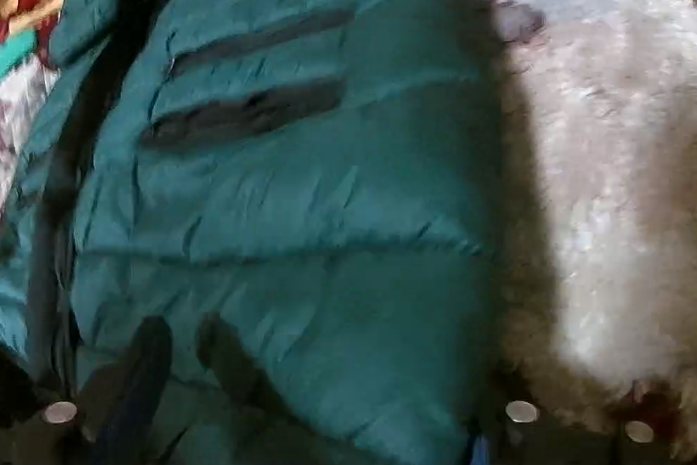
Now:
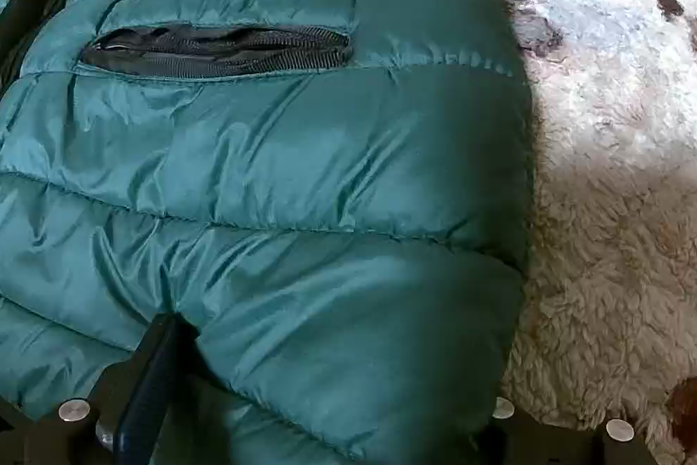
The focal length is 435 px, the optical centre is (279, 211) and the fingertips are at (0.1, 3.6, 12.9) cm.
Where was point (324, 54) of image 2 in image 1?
[319, 102]
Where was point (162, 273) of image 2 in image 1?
[212, 312]
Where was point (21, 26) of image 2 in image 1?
[89, 121]
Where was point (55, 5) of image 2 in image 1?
[113, 98]
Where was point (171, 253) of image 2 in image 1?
[218, 289]
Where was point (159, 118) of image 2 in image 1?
[203, 183]
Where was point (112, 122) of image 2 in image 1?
[169, 194]
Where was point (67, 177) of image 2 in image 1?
[139, 245]
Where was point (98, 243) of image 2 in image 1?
[168, 292]
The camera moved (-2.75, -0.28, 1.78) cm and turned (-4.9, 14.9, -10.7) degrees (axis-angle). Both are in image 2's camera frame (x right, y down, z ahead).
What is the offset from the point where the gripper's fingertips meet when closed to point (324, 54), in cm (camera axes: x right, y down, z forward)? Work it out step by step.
Match in image 1: (319, 102)
Lens distortion: small
Corrected for the turn = (319, 102) rotated by (4.9, -14.9, 10.7) degrees = (229, 60)
Parallax in x = 229 - 324 = -95 px
Pixels from centre = 229 - 279 = -50 px
Depth = (focal length * move right - pixels from centre * move ahead) / parallax = (435 * (-2.75) - (-50) * 1.78) / (-95) = (-1196.25 - (-89)) / (-95) = -1107.25 / (-95) = 11.7 cm
Right of the camera: about 1.3 cm
Down from the camera: about -4.5 cm
Offset = (right, down, depth) - fingertips = (1.3, -4.5, 11.7) - (0.1, 3.6, 12.9) = (1.2, -8.1, -1.2) cm
Between the fingers? no
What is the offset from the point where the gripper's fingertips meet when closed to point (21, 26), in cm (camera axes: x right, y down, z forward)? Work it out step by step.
Match in image 1: (89, 121)
Lens distortion: too large to triangulate
Depth by eye: about 21.4 cm
Right of the camera: about -15.8 cm
Down from the camera: about -11.4 cm
Offset = (right, down, depth) - fingertips = (-15.8, -11.4, 21.4) - (0.1, 3.6, 12.9) = (-15.9, -15.0, 8.5) cm
Between the fingers? no
